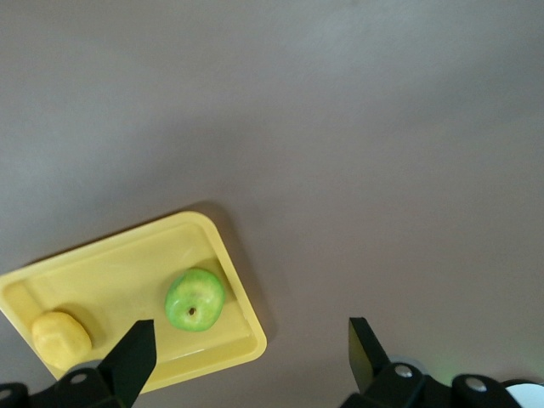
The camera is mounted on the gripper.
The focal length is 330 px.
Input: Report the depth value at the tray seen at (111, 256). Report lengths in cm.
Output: Maybe 46 centimetres.
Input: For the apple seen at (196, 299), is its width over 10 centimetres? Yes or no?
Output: no
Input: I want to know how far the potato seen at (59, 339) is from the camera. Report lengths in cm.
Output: Roughly 46 centimetres.
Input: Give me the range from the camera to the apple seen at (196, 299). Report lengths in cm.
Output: Estimated at 42 centimetres.
